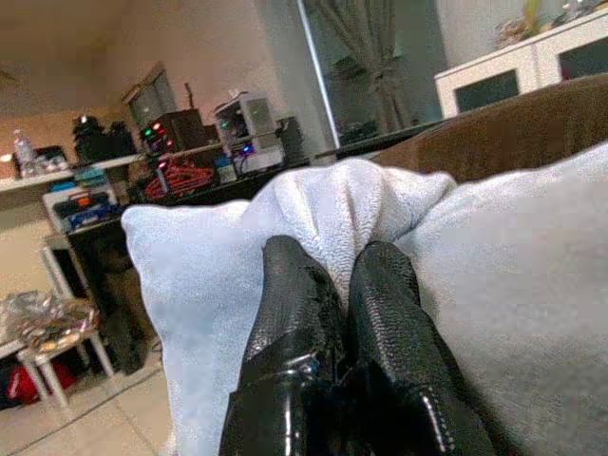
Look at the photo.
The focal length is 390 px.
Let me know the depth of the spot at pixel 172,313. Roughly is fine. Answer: ~5 in
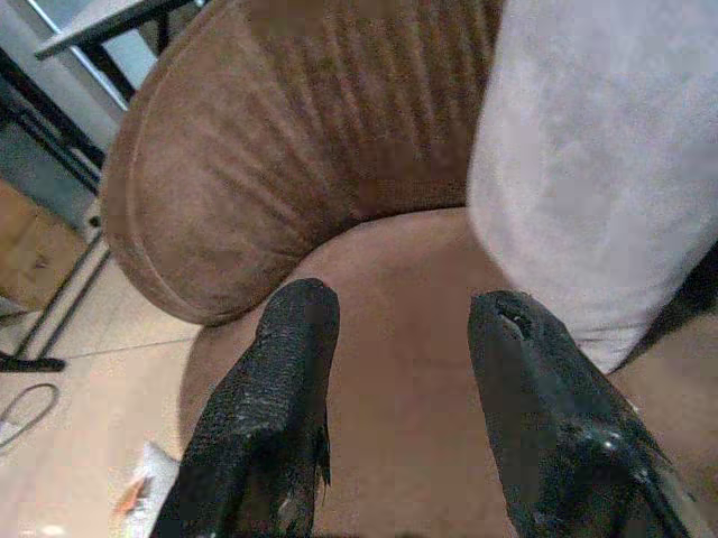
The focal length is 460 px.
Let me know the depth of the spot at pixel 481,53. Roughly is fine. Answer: ~19 in
